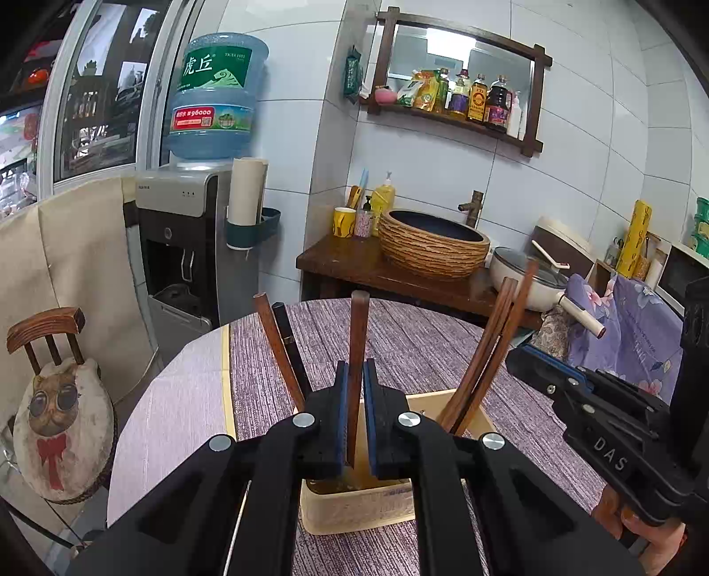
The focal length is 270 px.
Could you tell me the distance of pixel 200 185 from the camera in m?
0.515

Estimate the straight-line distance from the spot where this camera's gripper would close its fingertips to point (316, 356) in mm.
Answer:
313

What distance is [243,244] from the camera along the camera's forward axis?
2.121ft

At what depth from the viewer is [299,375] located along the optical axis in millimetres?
155

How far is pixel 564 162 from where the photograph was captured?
0.812 meters

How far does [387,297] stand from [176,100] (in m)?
0.853

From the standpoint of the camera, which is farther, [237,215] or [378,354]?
[237,215]

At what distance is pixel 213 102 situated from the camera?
47.8 centimetres

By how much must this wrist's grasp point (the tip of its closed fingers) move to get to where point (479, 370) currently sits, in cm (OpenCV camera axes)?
(9.8, 2.3, 6.3)

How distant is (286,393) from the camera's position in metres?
0.354

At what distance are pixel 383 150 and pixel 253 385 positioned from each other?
1.018 m

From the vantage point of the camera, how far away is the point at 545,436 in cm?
32.3

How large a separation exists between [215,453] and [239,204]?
0.643 m

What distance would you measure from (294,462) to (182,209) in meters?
0.691

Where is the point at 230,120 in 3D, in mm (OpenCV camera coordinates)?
(-323, -456, 537)

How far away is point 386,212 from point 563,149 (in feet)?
2.901

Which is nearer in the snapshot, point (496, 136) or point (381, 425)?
point (381, 425)

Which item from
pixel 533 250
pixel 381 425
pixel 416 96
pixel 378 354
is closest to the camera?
pixel 381 425

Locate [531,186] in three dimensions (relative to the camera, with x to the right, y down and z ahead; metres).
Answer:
(0.748, -0.473, 0.912)

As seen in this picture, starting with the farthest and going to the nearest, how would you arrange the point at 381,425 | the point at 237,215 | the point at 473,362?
the point at 237,215, the point at 473,362, the point at 381,425

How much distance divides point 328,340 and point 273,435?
40.5 centimetres

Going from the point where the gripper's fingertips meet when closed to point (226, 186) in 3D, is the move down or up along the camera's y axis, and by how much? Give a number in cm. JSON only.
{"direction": "up", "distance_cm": 31.1}

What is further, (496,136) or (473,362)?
(496,136)

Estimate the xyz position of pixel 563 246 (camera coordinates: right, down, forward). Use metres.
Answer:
(0.758, -0.186, 0.763)

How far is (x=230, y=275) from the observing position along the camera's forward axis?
0.735m

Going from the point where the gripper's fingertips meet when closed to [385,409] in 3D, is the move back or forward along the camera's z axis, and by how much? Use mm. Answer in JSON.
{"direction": "back", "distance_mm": 43}

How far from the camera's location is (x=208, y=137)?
53.2 cm
